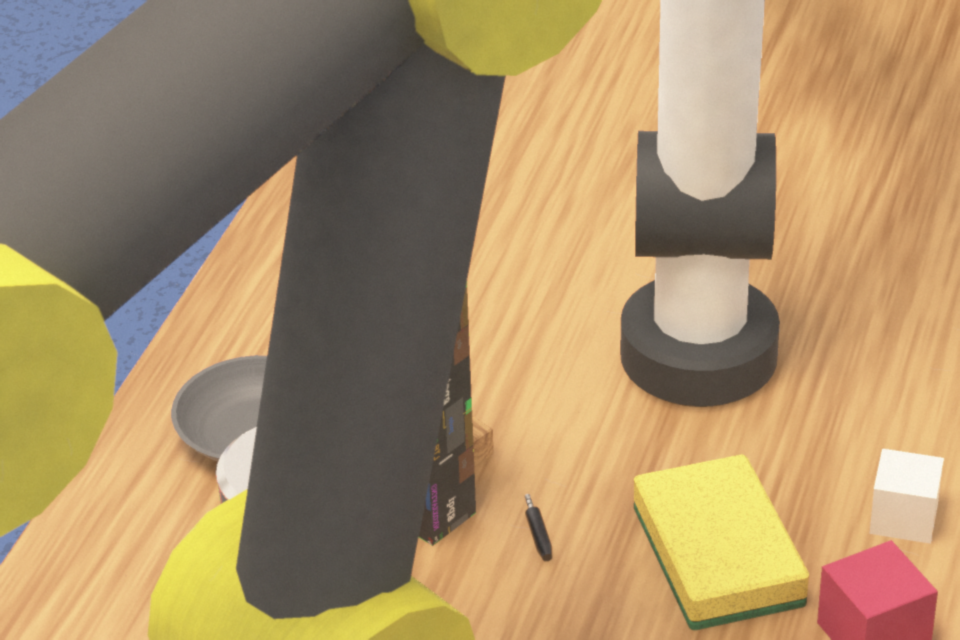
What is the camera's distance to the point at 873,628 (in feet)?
4.012

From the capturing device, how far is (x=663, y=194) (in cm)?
133.8

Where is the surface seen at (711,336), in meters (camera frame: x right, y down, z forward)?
(0.135, 0.010, 1.401)

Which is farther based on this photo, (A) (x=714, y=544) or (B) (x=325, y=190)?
(A) (x=714, y=544)

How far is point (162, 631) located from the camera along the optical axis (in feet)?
3.558

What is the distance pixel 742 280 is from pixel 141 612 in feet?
1.283

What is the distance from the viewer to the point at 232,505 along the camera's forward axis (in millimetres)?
1088

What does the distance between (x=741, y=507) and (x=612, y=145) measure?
1.286 ft

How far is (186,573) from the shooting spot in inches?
42.25

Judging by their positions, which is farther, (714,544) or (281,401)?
(714,544)

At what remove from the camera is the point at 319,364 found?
0.983 meters

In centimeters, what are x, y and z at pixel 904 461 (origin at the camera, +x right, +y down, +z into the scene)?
(23.3, 7.8, 132.1)

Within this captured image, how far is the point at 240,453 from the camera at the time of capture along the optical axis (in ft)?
4.021

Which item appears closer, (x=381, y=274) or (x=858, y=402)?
(x=381, y=274)

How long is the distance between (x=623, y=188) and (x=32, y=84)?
65.09 inches

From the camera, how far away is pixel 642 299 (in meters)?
1.438

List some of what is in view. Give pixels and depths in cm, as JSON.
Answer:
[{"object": "block", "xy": [906, 496], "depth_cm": 130.2}, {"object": "sponge", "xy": [720, 542], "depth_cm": 128.7}]

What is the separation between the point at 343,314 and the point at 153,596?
193 mm
